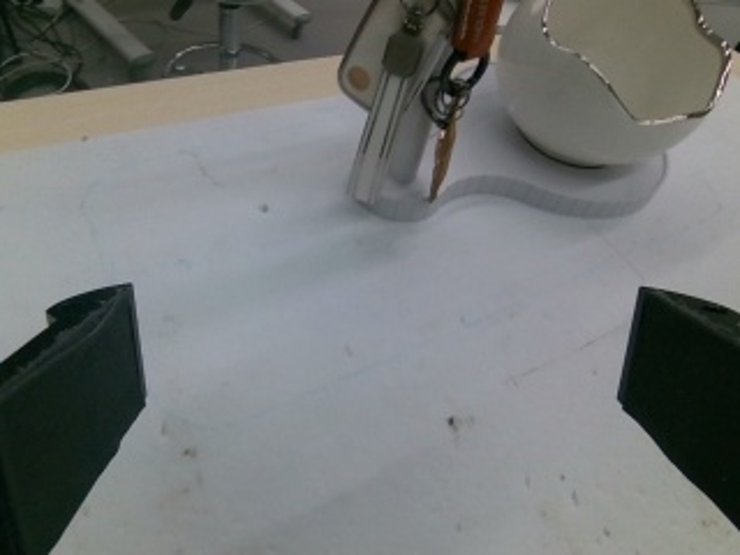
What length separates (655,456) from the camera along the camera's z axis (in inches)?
9.49

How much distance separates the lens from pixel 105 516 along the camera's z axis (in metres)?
0.177

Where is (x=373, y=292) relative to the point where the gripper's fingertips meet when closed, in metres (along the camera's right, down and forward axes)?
(0.001, 0.001, 0.153)

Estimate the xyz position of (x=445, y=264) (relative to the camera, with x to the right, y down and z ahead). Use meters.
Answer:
(0.042, -0.007, 0.290)

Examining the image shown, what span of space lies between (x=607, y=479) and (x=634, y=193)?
0.665 ft

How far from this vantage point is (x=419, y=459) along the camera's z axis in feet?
0.712

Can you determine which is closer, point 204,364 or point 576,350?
point 204,364

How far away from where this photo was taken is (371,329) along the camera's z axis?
0.252 meters

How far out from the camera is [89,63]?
1.380m

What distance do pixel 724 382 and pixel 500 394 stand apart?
0.173 metres

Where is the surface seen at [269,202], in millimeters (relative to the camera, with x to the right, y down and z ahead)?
(-60, -44, 293)

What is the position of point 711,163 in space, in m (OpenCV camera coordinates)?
(0.268, -0.090, 0.415)

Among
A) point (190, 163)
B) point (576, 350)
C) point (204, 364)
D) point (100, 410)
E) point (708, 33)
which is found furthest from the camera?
point (708, 33)

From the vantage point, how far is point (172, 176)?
290mm

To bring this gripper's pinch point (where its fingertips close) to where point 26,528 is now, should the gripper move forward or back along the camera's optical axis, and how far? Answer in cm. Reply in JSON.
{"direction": "back", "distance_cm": 5.9}

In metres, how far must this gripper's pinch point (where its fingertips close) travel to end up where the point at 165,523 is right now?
0.132

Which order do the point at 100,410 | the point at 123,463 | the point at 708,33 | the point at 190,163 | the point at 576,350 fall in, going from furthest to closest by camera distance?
the point at 708,33
the point at 190,163
the point at 576,350
the point at 123,463
the point at 100,410

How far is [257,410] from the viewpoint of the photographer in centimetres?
21.5

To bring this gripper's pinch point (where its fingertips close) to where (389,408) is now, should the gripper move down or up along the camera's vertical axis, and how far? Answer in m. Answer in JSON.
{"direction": "down", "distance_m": 0.052}

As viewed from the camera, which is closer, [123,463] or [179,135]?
[123,463]

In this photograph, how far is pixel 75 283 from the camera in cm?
23.3

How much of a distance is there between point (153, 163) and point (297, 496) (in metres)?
0.210

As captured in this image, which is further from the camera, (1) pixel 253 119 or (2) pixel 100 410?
(1) pixel 253 119

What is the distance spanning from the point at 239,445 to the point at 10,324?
0.119 m

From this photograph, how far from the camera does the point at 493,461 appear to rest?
223mm

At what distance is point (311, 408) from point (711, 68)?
0.322m

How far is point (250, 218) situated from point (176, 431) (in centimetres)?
12.7
